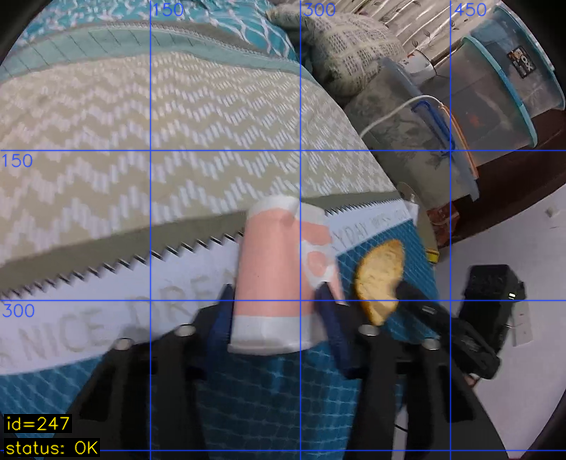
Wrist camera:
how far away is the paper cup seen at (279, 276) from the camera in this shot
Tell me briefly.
That's 11.3cm.
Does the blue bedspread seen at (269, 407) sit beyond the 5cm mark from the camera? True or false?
True.
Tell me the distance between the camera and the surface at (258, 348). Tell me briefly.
Approximately 9.6cm.
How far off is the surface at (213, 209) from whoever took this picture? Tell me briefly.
Estimated at 14.3cm.
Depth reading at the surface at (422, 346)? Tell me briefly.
I'd estimate 6.1cm.
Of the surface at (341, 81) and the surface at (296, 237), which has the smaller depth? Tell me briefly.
Going with the surface at (296, 237).
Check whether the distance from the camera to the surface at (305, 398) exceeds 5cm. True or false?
True.
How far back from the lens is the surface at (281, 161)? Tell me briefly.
I'd estimate 20.8cm.
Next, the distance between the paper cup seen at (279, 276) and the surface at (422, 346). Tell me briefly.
They're about 7.7cm apart.
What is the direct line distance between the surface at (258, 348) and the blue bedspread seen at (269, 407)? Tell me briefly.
Just about 5.4cm.
